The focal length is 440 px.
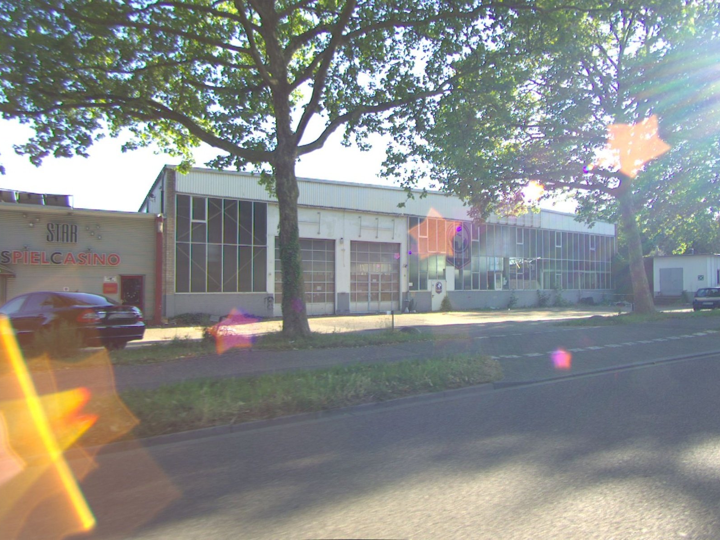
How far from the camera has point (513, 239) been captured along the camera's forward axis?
3595 cm

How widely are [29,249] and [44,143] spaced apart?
36.7 feet

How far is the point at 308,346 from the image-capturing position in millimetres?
9276

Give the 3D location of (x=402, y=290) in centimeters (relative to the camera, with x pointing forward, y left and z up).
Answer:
(3019, -291, -130)

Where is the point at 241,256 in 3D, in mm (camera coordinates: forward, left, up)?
(24298, 6509, 730)

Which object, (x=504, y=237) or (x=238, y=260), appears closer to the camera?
(x=238, y=260)

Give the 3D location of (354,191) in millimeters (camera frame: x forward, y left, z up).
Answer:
(28170, 315, 4823)

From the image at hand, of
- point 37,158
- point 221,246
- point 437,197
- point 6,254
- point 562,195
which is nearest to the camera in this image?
point 37,158

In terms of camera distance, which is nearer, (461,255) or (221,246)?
(221,246)

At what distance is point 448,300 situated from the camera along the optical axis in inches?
1260

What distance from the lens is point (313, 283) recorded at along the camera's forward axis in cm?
2700

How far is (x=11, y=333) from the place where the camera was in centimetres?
803

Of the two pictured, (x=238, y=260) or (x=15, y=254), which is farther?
(x=238, y=260)

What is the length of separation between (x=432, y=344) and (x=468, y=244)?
24390 mm

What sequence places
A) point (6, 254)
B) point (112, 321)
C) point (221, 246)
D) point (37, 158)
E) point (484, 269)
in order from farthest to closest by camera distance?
point (484, 269)
point (221, 246)
point (6, 254)
point (37, 158)
point (112, 321)

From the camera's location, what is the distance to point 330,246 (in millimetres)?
27553

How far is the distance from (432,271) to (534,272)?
11.6 metres

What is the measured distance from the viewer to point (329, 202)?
27224mm

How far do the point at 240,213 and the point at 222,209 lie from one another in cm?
387

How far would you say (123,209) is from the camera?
68.6 feet

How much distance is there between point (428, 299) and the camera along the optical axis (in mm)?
31147

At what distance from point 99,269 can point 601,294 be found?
39166 millimetres

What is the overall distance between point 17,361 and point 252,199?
59.1ft
